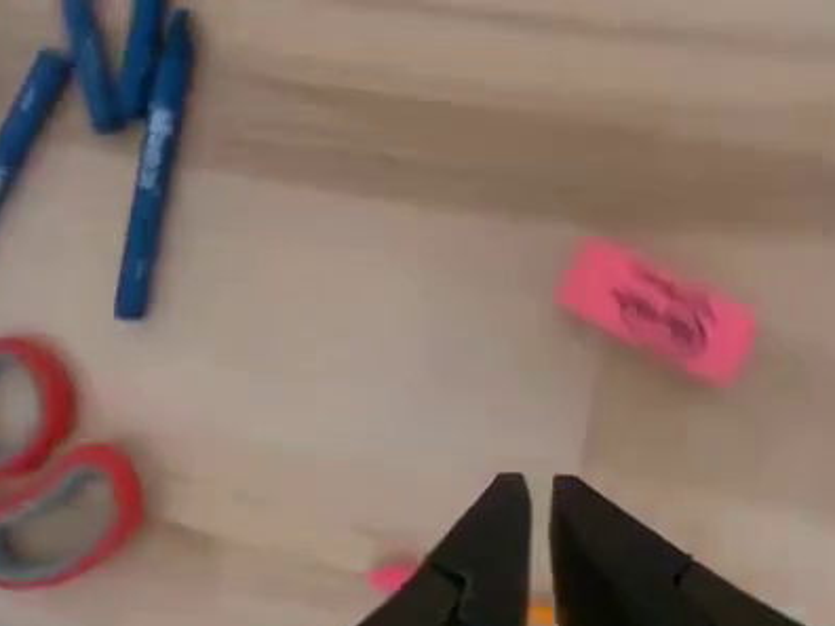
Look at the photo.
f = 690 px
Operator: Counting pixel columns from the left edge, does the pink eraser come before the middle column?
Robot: no
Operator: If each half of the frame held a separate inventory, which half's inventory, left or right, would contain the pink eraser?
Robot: right
